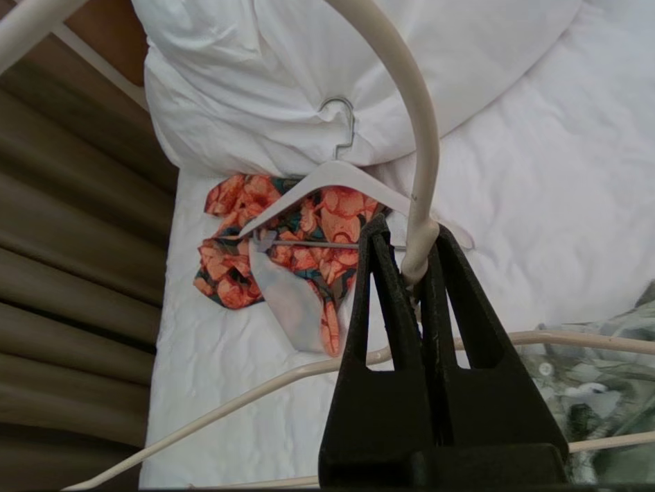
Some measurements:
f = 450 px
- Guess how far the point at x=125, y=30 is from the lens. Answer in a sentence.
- Along the camera's viewing axis, the point at x=125, y=30 is 1.256 metres out.
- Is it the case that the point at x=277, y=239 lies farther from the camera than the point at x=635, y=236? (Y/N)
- Y.
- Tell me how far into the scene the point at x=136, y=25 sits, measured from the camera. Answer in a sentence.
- Measured from the camera, the point at x=136, y=25 is 1.288 metres away.
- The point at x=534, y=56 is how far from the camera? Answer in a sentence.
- As far as I can tell, the point at x=534, y=56 is 0.609 metres from the camera.
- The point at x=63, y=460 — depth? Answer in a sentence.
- From where the picture was taken, the point at x=63, y=460 is about 1.367 metres away.
